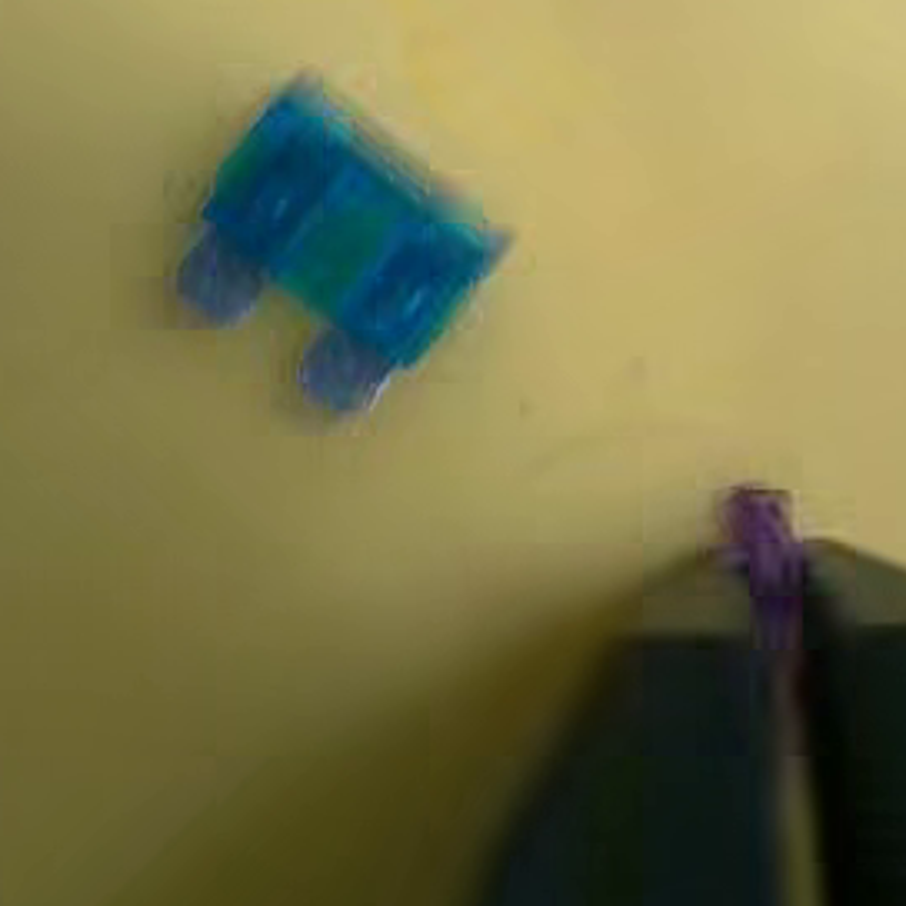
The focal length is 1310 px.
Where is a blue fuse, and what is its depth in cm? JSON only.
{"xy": [321, 214], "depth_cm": 8.9}
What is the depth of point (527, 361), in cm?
10.1
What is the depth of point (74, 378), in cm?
8.2
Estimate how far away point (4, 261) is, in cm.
8.2
